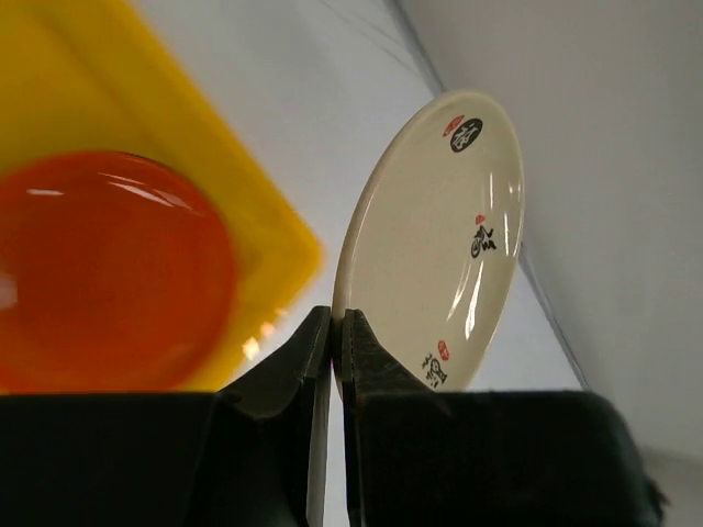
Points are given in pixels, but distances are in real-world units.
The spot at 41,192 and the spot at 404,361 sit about 0.22 metres from each other.
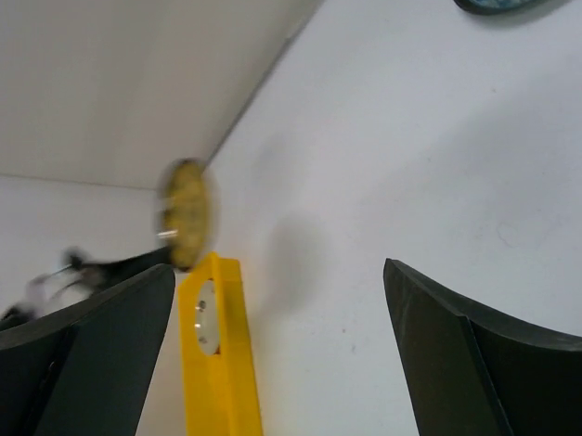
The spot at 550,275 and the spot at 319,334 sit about 0.31 metres from each other.
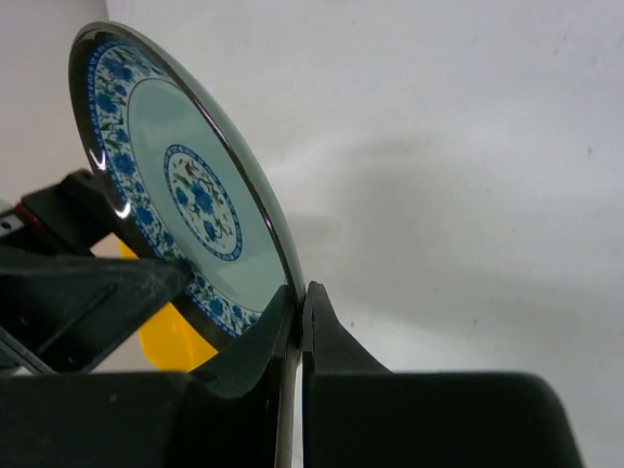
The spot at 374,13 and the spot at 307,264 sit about 0.23 metres from each other.
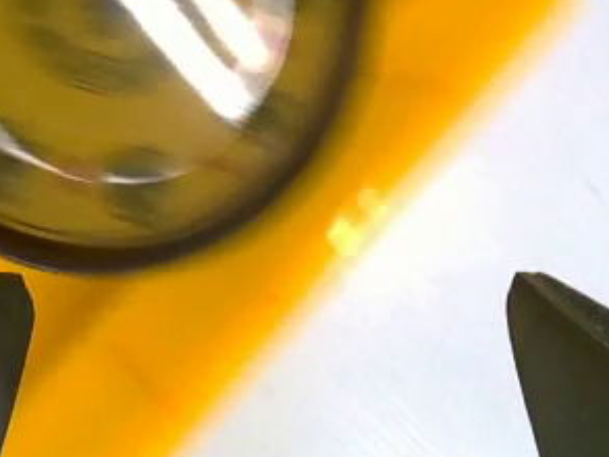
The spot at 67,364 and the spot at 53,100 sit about 0.09 metres from each other.
